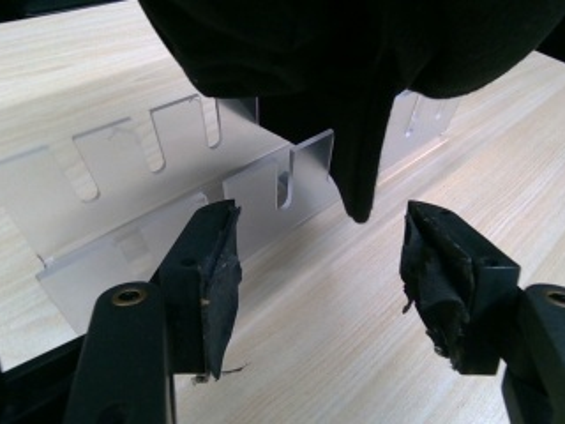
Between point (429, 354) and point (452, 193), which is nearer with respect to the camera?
point (429, 354)

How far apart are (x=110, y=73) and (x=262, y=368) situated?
0.299 metres

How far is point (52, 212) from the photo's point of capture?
191 millimetres

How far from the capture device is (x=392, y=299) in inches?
8.44

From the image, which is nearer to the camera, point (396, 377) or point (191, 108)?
point (396, 377)

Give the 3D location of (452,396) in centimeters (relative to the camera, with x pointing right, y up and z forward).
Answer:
(8.2, -8.9, 18.1)

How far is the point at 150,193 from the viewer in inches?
8.87

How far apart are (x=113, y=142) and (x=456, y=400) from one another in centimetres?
20.7

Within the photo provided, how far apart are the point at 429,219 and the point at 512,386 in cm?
3.9

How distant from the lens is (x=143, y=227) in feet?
0.478

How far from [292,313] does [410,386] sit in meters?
0.067

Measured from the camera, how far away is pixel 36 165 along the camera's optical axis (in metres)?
0.171

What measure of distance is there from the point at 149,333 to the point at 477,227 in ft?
0.816

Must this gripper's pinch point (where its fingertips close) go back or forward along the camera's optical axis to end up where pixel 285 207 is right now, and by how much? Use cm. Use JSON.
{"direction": "forward", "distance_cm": 9.8}

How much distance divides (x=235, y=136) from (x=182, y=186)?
0.045m

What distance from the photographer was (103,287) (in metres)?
0.150

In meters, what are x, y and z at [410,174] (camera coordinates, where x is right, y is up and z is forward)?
(0.097, 0.029, 0.287)

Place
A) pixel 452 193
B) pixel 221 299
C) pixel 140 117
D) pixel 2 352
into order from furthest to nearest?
pixel 140 117, pixel 452 193, pixel 2 352, pixel 221 299

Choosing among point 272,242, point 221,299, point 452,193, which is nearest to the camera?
point 221,299

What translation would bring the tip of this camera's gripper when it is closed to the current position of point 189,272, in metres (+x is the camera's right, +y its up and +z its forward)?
(-0.029, -0.004, -0.041)

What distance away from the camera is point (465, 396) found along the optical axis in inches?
7.15

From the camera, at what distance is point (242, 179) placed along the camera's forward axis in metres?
0.169

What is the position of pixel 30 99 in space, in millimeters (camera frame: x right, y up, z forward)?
(-204, 91, 313)

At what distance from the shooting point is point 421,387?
183mm

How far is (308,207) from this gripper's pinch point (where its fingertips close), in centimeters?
11.9

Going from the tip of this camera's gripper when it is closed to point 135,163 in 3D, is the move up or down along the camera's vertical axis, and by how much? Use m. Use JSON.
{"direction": "up", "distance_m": 0.033}

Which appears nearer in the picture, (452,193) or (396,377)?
(396,377)
